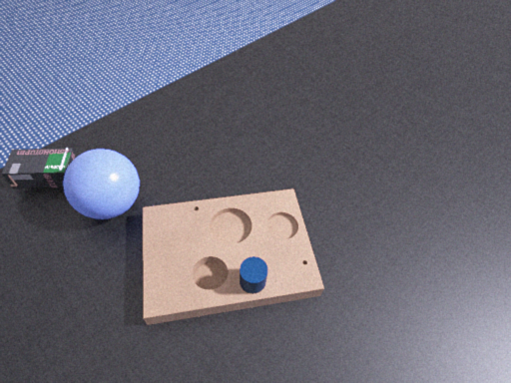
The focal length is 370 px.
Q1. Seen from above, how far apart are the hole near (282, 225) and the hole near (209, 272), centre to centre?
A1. 82 millimetres

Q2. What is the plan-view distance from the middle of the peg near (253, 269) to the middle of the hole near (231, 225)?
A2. 59 millimetres

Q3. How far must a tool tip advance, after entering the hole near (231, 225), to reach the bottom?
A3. 7 millimetres

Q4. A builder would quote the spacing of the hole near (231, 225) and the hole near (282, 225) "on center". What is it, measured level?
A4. 49 millimetres

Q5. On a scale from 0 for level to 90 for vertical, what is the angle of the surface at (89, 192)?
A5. 52°

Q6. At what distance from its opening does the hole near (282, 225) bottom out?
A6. 5 millimetres

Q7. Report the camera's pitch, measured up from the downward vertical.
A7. 37°

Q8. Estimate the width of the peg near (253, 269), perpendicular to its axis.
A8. 23 millimetres

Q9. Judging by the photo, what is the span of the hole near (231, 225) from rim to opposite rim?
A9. 40 millimetres

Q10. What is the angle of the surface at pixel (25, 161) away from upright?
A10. 90°

